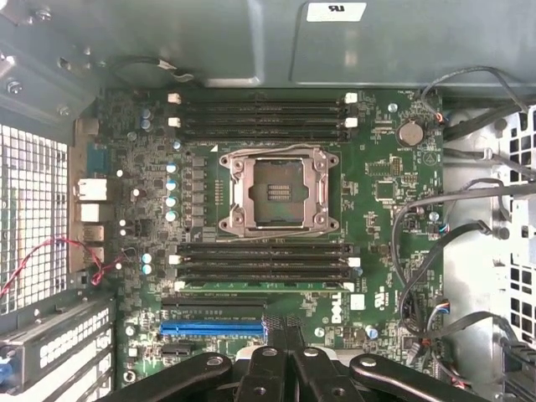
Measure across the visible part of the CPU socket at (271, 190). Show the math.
Actual size ≈ 8.3 cm
Opposite edges: (230, 190), (327, 190)
Apparent size = 327 - 230 = 97 px
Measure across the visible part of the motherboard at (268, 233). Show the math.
Actual size ≈ 26.1 cm
Opposite edges: (83, 240), (390, 229)
Apparent size = sqrt((390 - 83)^2 + (240 - 229)^2) = 307 px
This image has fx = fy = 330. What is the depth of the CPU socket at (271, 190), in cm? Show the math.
Depth = focal length * actual size / apparent size = 330 * 8.3 / 97 = 28.2 cm
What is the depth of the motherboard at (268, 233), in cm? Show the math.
Depth = focal length * actual size / apparent size = 330 * 26.1 / 307 = 28.1 cm
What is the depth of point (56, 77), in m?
0.201
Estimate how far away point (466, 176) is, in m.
0.303
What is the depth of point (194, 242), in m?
0.286
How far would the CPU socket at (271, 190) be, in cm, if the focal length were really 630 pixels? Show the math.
Depth = focal length * actual size / apparent size = 630 * 8.3 / 97 = 53.9 cm
